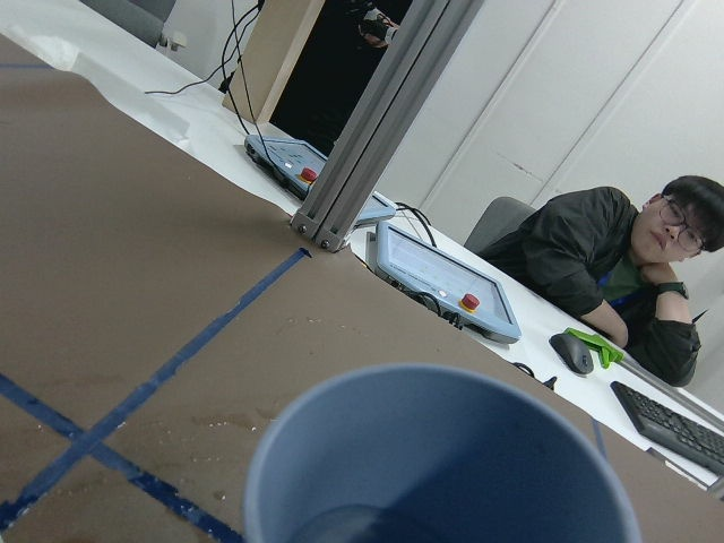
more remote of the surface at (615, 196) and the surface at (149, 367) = The surface at (615, 196).
